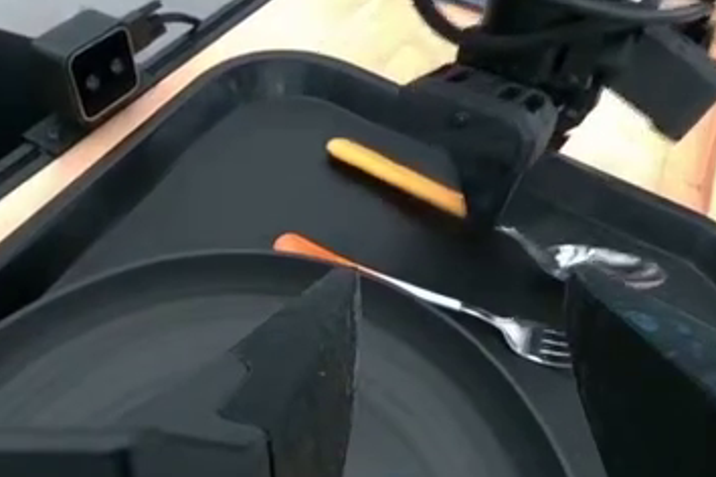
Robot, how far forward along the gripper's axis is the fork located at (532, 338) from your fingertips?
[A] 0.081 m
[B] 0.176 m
B
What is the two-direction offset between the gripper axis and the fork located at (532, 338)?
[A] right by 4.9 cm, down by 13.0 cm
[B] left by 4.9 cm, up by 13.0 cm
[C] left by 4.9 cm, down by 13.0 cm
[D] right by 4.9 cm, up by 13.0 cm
A
